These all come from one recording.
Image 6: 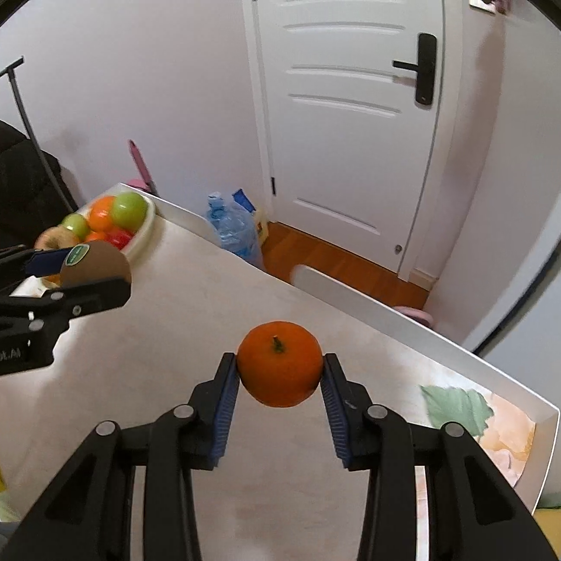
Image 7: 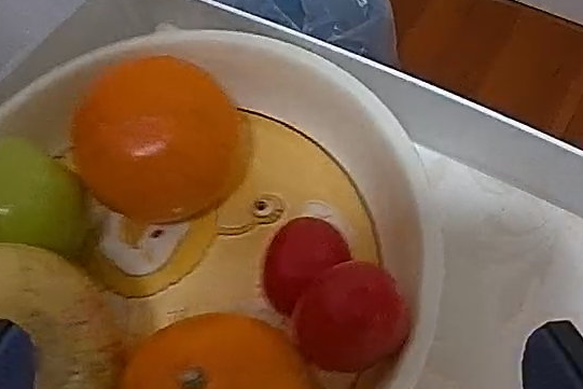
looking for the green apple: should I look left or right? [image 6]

Left

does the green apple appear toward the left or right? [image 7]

Left

